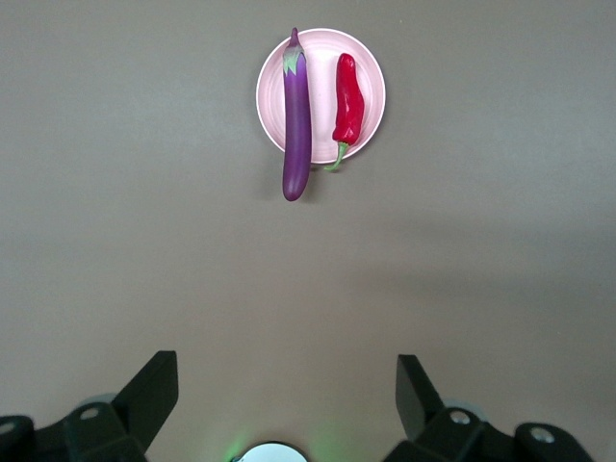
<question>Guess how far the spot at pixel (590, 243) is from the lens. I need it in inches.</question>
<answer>24.2</answer>
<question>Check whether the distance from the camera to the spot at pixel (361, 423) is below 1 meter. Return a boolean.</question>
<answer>true</answer>
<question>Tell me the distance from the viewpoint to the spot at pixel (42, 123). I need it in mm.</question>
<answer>613</answer>
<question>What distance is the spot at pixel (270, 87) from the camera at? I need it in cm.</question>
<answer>58.1</answer>
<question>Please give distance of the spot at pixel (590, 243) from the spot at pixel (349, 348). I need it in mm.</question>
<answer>441</answer>
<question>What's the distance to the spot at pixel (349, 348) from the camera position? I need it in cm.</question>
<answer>66.5</answer>
